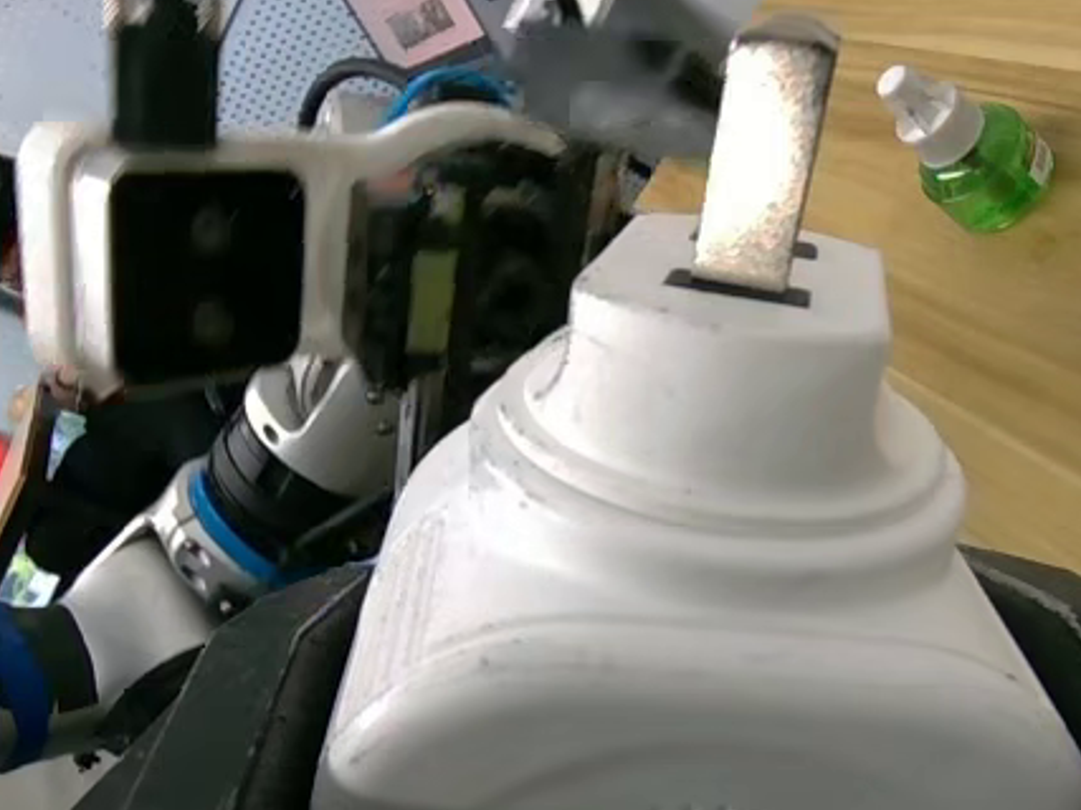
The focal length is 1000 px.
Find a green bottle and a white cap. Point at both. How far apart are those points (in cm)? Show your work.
Green bottle: pixel (983, 158), depth ≈ 38.1 cm
White cap: pixel (937, 120), depth ≈ 37.1 cm
Difference across the image ≈ 2.4 cm
Depth difference = 38.1 - 37.1 = 1.0 cm
Straight-line distance = sqrt(difference across the image^2 + depth difference^2) = sqrt(2.4^2 + 1.0^2) = 2.6 cm
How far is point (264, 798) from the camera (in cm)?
6.5
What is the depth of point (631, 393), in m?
0.066
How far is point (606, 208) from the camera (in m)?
0.190
